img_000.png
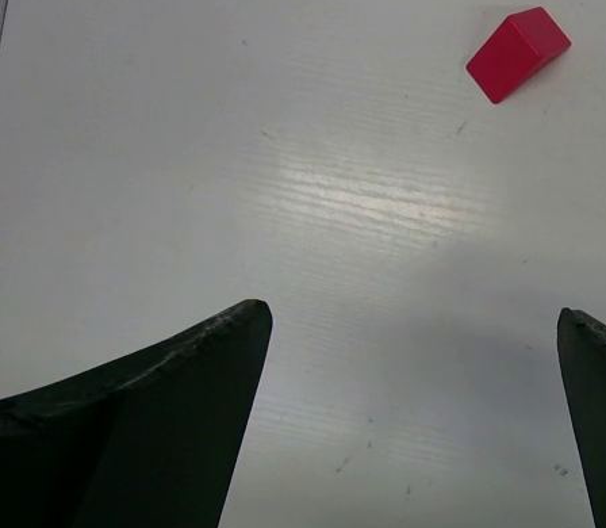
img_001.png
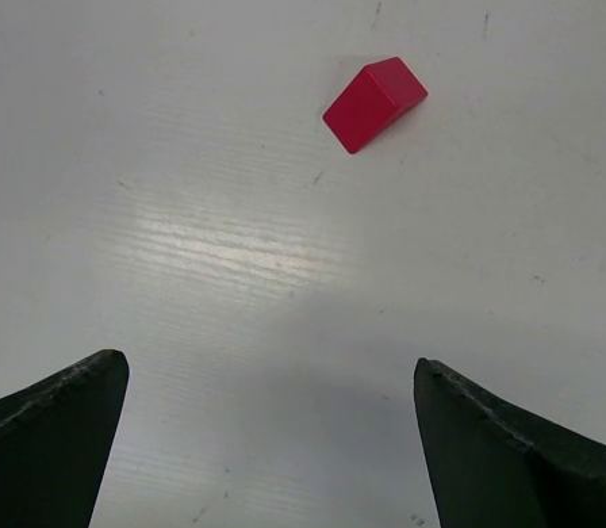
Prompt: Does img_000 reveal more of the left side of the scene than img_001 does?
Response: yes

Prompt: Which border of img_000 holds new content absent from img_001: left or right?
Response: left

